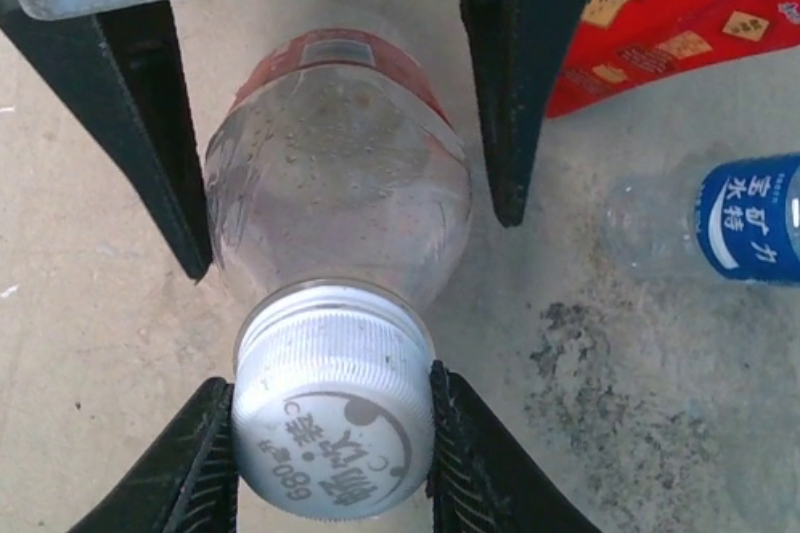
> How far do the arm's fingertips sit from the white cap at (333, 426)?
1.1 centimetres.
